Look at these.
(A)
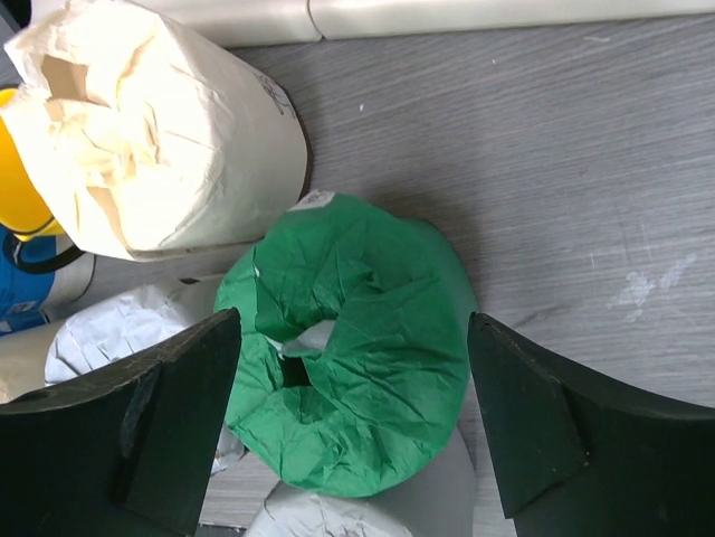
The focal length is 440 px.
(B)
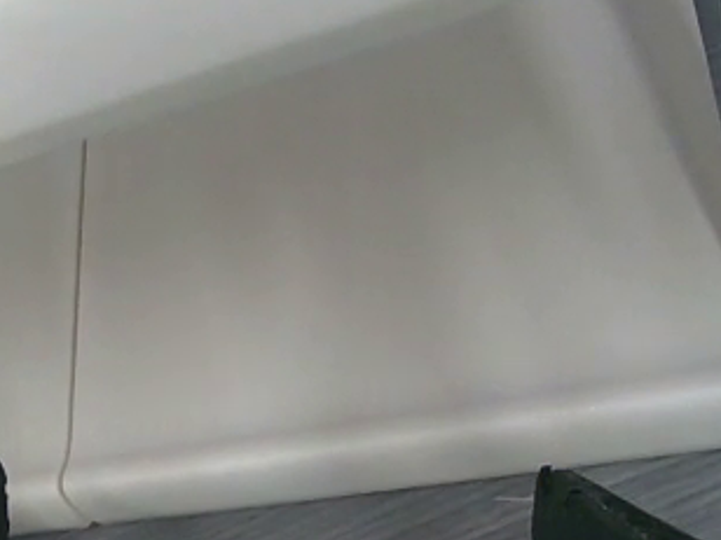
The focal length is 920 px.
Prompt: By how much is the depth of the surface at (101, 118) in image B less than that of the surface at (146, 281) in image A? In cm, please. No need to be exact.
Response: 23

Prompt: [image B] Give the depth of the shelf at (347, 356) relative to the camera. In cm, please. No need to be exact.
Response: 30

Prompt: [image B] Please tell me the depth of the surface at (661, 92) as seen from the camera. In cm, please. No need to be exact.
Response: 30

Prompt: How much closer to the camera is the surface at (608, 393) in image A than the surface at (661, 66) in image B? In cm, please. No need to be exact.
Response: 23

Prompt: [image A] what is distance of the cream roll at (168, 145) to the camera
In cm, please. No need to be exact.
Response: 19

